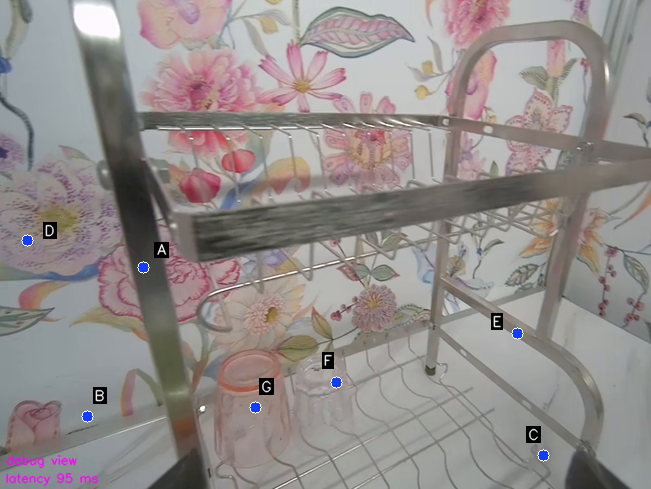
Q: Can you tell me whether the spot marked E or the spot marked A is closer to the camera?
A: the spot marked A
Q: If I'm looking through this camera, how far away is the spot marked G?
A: ~0.339 metres
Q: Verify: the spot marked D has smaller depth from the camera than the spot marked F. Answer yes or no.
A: no
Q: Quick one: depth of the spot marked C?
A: ~0.381 metres
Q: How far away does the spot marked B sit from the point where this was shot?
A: ~0.499 metres
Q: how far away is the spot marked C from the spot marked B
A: ~0.554 metres
